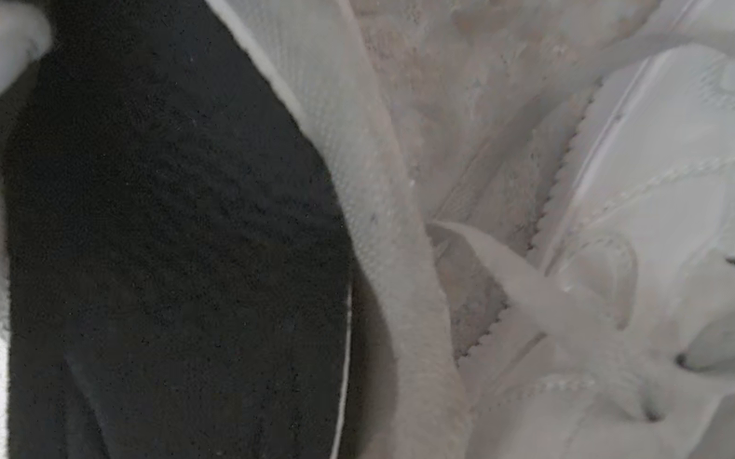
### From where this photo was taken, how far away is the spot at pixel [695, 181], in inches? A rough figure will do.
~6 inches

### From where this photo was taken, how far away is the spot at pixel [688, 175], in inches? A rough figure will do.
~6 inches

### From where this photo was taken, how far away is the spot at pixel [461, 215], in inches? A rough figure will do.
~9 inches

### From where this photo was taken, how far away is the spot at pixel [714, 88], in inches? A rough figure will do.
~7 inches

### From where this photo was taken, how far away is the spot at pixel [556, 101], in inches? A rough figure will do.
~9 inches

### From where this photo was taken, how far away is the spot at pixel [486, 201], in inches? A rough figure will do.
~9 inches

